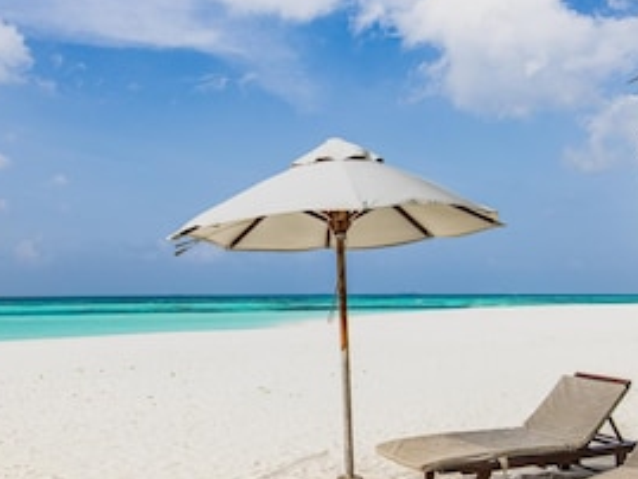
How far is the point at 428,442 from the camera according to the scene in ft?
19.7

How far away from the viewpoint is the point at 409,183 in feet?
16.1

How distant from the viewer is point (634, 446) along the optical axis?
20.6 feet

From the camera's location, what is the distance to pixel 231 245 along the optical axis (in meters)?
6.12

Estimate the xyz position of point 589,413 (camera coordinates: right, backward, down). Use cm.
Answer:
(205, -645, 131)

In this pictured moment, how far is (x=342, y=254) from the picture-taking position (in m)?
5.59

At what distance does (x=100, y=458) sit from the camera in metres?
7.71

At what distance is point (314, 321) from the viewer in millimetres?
33837

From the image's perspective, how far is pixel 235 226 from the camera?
5.92 metres

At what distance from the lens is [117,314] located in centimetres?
4840
